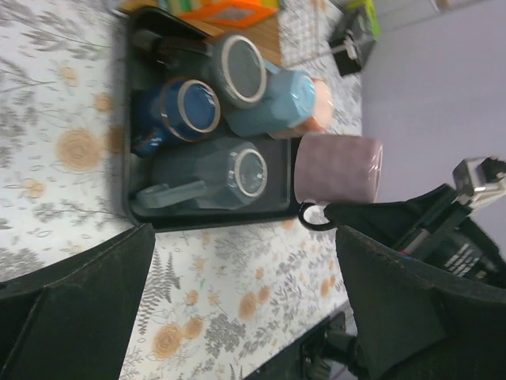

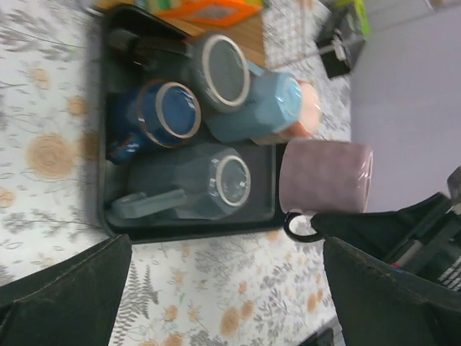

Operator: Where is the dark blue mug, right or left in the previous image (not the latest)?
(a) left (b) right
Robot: (a) left
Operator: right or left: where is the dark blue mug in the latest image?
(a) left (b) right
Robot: (a) left
